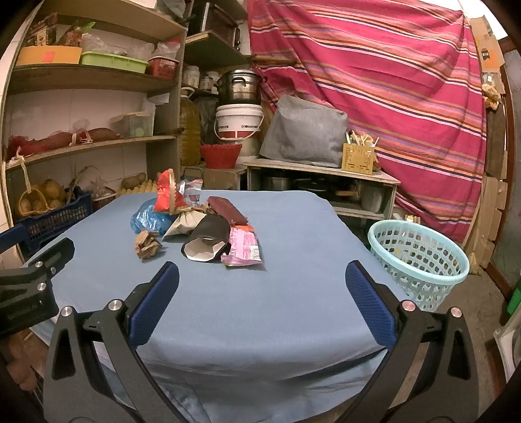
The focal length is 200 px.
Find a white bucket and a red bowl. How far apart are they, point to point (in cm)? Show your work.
White bucket: pixel (236, 121), depth ≈ 109.8 cm
Red bowl: pixel (219, 156), depth ≈ 97.6 cm
Difference across the image ≈ 25.6 cm
Depth difference = 109.8 - 97.6 = 12.2 cm
Distance = √(difference across the image² + depth difference²) = √(25.6² + 12.2²) = 28.4 cm
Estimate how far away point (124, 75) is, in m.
0.549
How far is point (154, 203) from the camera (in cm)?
36.9
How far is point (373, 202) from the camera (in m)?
0.891
